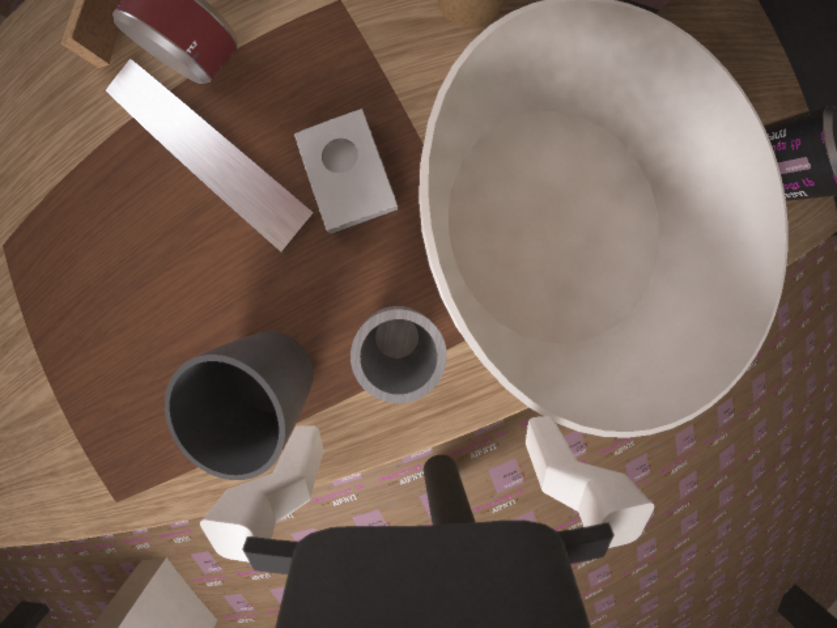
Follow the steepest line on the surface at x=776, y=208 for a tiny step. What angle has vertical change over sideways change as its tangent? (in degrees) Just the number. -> 88
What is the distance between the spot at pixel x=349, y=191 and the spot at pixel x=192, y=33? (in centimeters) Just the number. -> 13.2
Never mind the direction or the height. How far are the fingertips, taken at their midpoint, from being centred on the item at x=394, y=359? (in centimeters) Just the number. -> 2.4
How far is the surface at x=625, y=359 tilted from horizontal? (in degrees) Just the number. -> 74
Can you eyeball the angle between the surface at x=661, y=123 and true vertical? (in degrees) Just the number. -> 15
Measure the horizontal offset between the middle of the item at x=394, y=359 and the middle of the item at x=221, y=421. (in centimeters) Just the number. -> 8.3
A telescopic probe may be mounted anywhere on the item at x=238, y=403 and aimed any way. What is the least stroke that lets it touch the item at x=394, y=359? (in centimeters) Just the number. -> 3.1
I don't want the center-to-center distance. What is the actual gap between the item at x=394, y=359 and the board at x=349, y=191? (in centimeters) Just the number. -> 5.2
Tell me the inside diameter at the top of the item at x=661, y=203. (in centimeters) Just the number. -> 19.9
